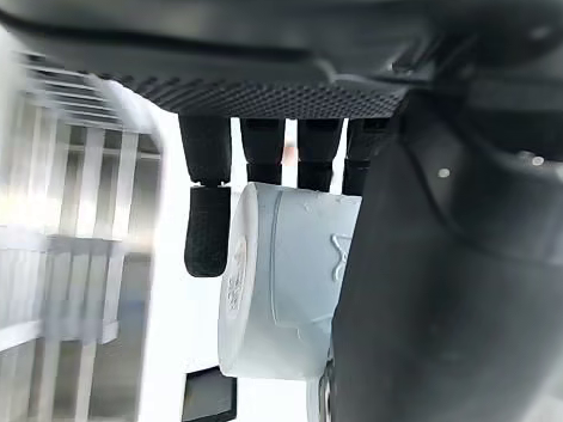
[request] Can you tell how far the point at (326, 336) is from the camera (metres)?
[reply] 0.099
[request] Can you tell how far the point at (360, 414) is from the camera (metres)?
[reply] 0.064
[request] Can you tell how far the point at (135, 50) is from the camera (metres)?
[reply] 0.055
